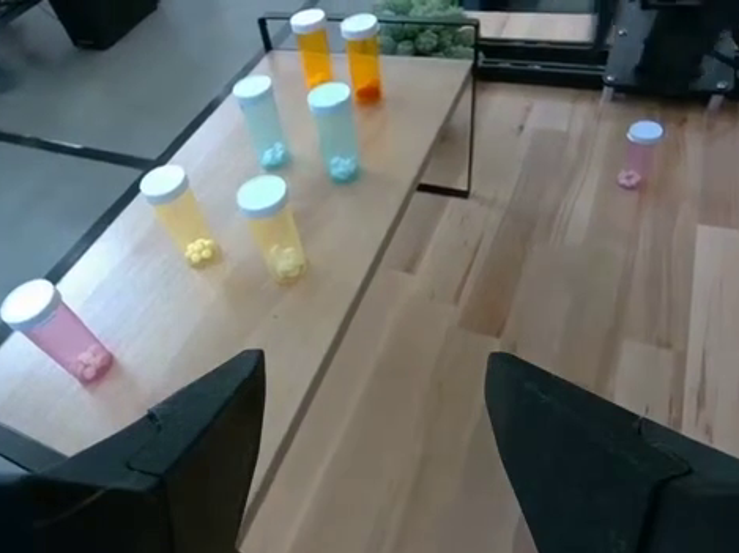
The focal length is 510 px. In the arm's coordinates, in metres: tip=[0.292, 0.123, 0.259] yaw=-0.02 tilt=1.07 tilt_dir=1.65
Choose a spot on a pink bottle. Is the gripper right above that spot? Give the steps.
Pink bottle: pixel (37, 314)
Spot straight below the gripper: below the image
Gap right in the image ≈ -0.167 m
Gap up in the image ≈ 0.090 m
Image right, in the arm's axes = (cos(yaw), sin(yaw)) = (cos(-0.02), sin(-0.02)) = (1.000, -0.020)
Image up, in the arm's axes = (-sin(yaw), cos(yaw)) = (0.020, 1.000)
Move = gap right × image right + gap up × image up = -0.167 × (1.000, -0.020) + 0.090 × (0.020, 1.000) = (-0.165, 0.093) m
New position = tip + move = (0.292, 0.123) + (-0.165, 0.093) = (0.127, 0.216) m
Length of the move = √((-0.165)² + 0.093²) = 0.189 m
Lined up (within 0.02 m)? 0.189 ≥ 0.02, so no
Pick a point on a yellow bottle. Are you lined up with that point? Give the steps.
Yellow bottle: pixel (263, 207)
Spot straight below the gripper: below the image
Gap right in the image ≈ -0.060 m
Gap up in the image ≈ 0.142 m
Image right, in the arm's axes = (cos(yaw), sin(yaw)) = (cos(-0.02), sin(-0.02)) = (1.000, -0.020)
Image up, in the arm's axes = (-sin(yaw), cos(yaw)) = (0.020, 1.000)
Move = gap right × image right + gap up × image up = -0.060 × (1.000, -0.020) + 0.142 × (0.020, 1.000) = (-0.057, 0.143) m
New position = tip + move = (0.292, 0.123) + (-0.057, 0.143) = (0.235, 0.266) m
Length of the move = √((-0.057)² + 0.143²) = 0.154 m
Lined up (within 0.02 m)? 0.154 ≥ 0.02, so no
